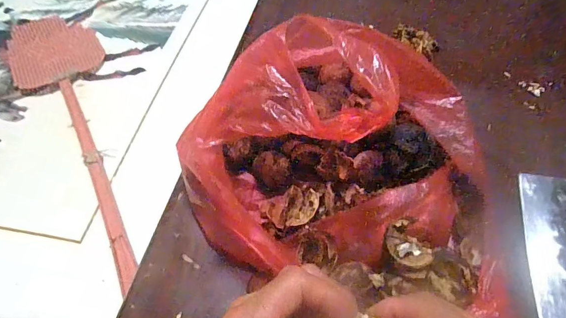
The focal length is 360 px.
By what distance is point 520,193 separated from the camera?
1.055 feet

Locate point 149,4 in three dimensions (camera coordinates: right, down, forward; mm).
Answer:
(-221, -257, 618)

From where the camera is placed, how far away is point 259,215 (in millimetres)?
318

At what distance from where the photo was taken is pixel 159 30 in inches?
22.78

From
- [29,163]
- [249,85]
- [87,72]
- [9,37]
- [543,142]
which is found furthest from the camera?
[9,37]

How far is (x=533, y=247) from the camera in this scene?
0.290 metres

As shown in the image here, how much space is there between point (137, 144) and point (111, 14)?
0.277m

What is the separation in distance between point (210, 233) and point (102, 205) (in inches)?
6.78

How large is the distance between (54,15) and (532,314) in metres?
0.748

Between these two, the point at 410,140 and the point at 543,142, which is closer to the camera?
the point at 410,140

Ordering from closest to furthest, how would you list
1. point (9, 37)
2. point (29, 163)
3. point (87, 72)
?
point (29, 163) → point (87, 72) → point (9, 37)

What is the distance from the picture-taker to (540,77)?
402 mm

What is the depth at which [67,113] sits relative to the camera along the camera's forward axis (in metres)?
0.492

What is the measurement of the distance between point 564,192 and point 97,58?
59.7 cm

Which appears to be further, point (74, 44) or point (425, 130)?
point (74, 44)

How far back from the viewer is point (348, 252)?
0.910 ft

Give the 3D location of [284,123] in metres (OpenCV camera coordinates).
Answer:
(0.001, -0.022, 0.223)

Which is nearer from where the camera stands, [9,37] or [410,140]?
[410,140]

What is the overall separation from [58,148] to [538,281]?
530 mm

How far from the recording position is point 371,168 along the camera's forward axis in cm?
31.1

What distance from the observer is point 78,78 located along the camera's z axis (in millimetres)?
523

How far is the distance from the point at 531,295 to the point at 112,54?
584 mm

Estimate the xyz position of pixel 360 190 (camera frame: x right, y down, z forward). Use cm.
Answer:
(6.8, 2.7, 31.0)
